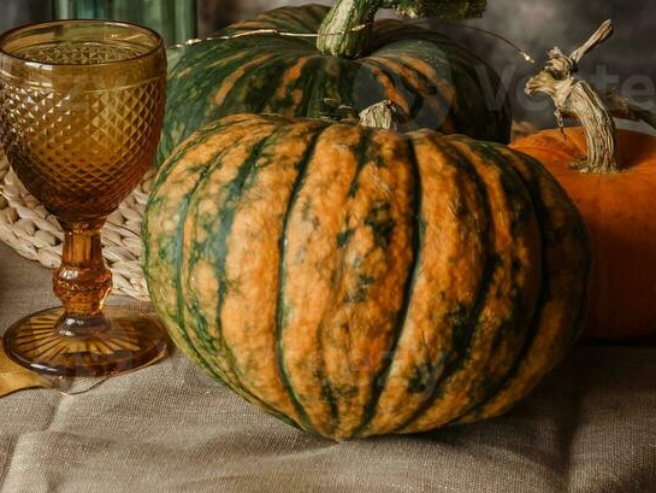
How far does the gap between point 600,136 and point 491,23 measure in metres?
1.01

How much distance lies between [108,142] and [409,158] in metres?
0.20

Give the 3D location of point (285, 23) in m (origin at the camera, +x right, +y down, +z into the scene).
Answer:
(-0.03, -0.17, 1.18)

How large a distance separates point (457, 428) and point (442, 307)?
0.38 feet

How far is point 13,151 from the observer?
0.95 meters

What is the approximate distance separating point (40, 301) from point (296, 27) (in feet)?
0.96

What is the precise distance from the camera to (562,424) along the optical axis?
0.95 meters

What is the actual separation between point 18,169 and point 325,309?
9.8 inches

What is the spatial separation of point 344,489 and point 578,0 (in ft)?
3.94

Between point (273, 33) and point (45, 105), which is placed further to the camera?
point (273, 33)

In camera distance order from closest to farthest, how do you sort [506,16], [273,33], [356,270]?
[356,270] → [273,33] → [506,16]

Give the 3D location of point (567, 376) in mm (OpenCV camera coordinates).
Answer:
(152, 82, 1008)

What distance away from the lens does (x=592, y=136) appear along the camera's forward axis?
103cm

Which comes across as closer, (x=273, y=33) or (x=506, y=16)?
(x=273, y=33)

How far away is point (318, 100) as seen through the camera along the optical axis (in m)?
1.08

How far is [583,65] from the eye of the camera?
200 cm

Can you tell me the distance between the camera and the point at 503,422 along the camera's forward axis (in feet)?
3.08

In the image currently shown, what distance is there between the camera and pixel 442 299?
0.84 m

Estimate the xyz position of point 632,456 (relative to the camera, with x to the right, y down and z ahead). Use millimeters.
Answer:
(177, 122, 931)

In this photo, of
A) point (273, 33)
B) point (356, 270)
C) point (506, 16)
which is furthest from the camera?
point (506, 16)

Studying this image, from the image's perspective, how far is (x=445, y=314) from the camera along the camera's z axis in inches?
33.1

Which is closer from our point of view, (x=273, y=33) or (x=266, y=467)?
(x=266, y=467)

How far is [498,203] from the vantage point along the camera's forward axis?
86 centimetres
